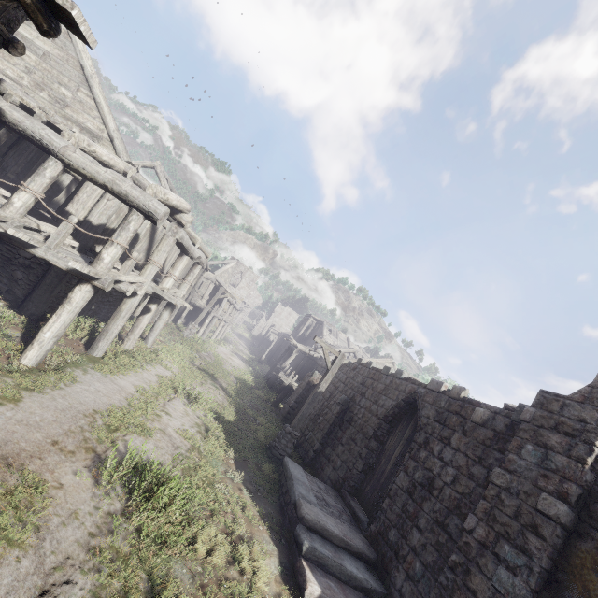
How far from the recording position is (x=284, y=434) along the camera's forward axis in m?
11.4

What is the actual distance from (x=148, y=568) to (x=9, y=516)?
189 cm

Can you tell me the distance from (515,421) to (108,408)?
9291 mm

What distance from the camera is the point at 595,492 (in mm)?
4969

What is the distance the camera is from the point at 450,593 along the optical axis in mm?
5473

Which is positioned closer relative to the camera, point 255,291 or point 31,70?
point 31,70

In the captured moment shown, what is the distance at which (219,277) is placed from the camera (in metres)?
31.1

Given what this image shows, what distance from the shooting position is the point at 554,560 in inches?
190

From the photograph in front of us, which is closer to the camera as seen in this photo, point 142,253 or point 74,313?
point 74,313

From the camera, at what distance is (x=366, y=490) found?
389 inches

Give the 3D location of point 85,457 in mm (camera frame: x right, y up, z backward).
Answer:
(-3713, -2754, -5199)

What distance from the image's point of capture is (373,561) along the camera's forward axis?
748 cm

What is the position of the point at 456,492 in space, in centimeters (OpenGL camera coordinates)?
(363, -448, -690)

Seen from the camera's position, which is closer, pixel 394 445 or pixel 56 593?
pixel 56 593

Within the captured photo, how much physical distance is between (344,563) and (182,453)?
4.40 meters

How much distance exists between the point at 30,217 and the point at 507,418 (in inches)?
534

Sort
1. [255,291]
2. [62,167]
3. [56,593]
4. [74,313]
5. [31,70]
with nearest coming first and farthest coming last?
[56,593]
[74,313]
[62,167]
[31,70]
[255,291]

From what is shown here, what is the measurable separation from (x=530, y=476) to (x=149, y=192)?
35.1ft

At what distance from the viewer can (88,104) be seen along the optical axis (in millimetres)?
10055

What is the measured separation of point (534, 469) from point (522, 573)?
167 centimetres

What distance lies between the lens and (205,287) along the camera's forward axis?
101 ft

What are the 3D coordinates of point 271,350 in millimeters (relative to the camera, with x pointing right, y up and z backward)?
(-5278, -9929, -57250)

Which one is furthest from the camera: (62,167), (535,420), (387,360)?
(387,360)
